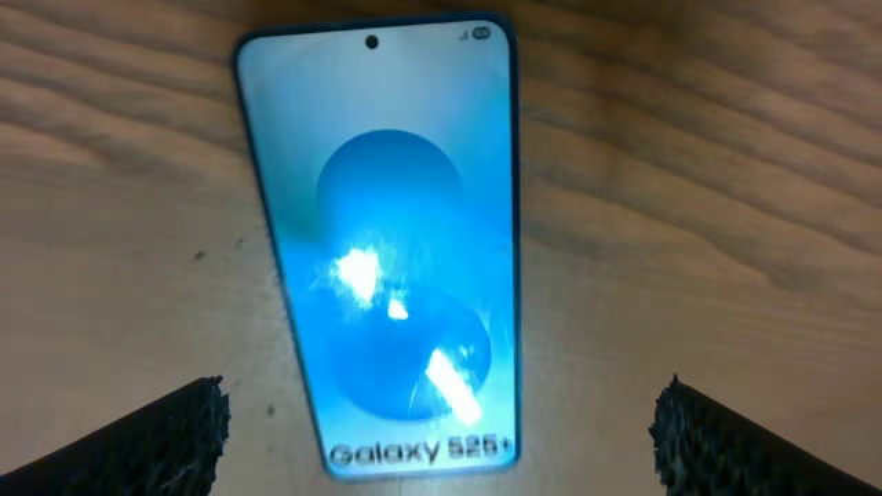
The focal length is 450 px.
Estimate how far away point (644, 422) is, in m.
0.179
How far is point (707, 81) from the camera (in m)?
0.132
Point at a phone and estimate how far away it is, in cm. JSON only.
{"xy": [378, 98], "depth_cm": 12.1}
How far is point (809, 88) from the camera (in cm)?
13.4
